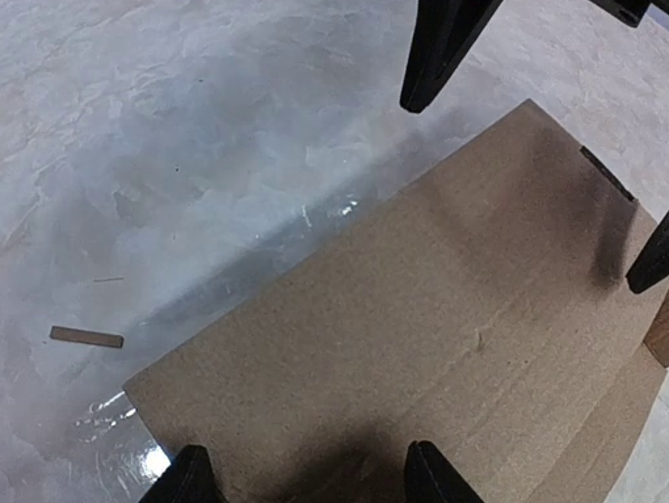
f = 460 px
Is the point at (505, 248) further away from the camera than the point at (38, 86)?
No.

Which one's further back, the point at (92, 170) or the point at (527, 296)?
The point at (92, 170).

When you look at this picture and think about how far things are from the camera, which would you say is nearer, the point at (33, 67) or the point at (263, 367)?
The point at (263, 367).

please estimate depth for the point at (109, 21)
(Unit: inches)
9.5 in.

How long would a straight line from the point at (527, 296) to the point at (505, 248) be? (Unit: inches)
0.6 in.

